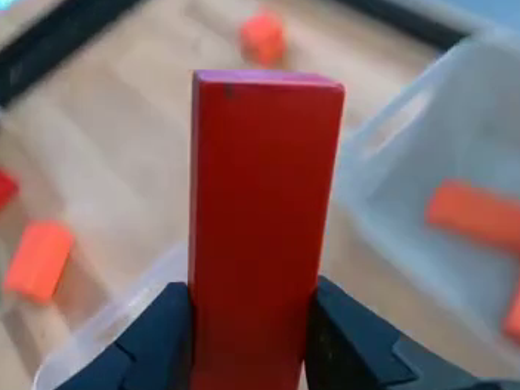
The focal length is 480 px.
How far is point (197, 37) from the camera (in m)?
0.485
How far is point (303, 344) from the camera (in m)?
0.086
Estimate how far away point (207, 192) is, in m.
0.086
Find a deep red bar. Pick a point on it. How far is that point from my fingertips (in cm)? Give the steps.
Where the fingertips would meet: at (243, 300), depth ≈ 10.9 cm
Deep red bar: at (262, 203), depth ≈ 8.6 cm
Forward = object depth − fingertip depth = 8.6 − 10.9 = -2.3 cm
Right of the fingertips ≈ 0.1 cm
Down from the fingertips ≈ -2.1 cm
Total distance = √(forward² + right² + down²) = √((-2.3)² + 0.1² + (-2.1)²) = 3.1 cm
